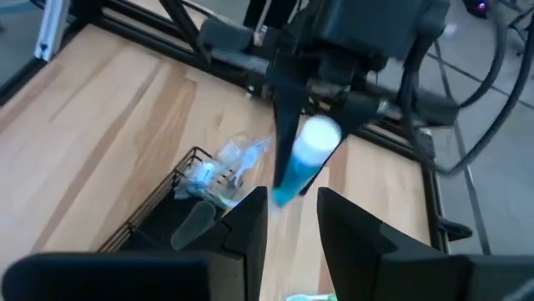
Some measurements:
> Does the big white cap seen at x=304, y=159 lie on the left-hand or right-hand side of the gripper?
right
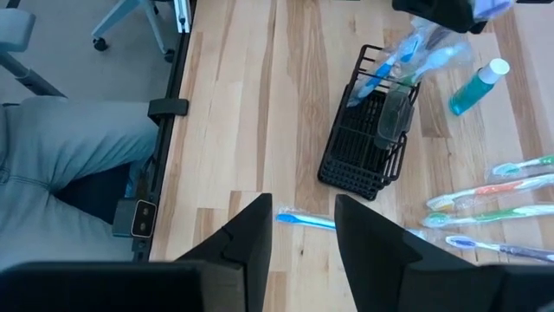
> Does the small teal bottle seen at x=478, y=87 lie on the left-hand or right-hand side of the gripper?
right
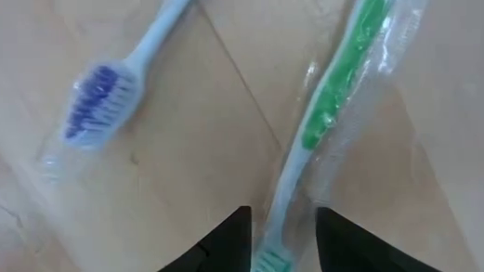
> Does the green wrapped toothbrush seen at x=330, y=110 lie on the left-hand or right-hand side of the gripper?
right
